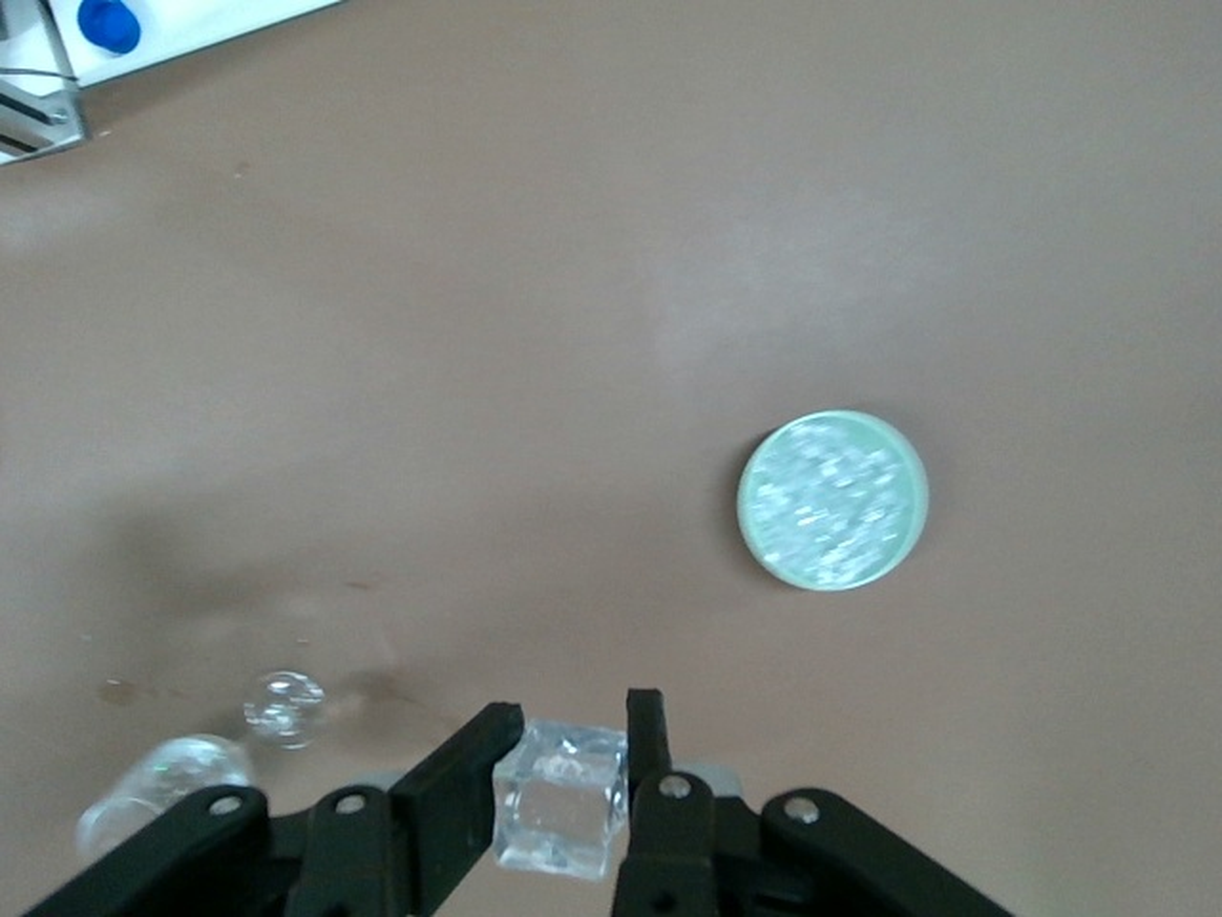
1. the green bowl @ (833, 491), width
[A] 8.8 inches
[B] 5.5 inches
[B]
